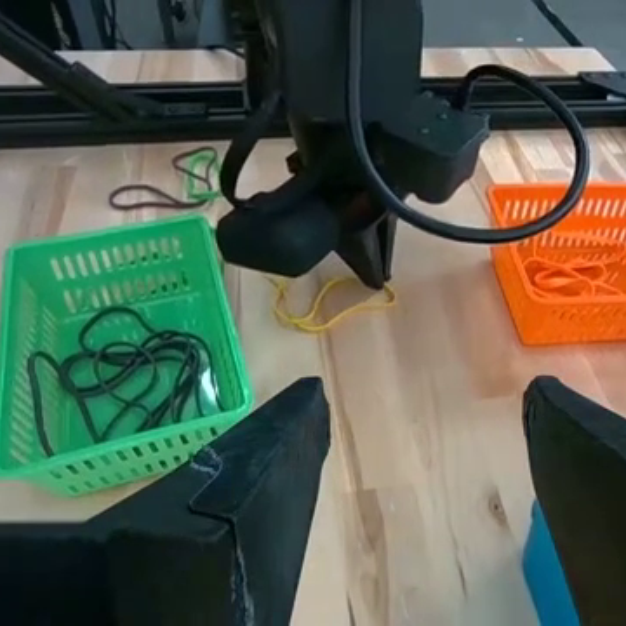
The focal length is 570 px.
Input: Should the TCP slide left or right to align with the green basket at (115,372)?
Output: left
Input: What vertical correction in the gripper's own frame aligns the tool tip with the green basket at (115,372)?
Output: down by 9.7 centimeters
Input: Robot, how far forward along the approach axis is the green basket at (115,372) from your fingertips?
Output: 20.2 centimeters
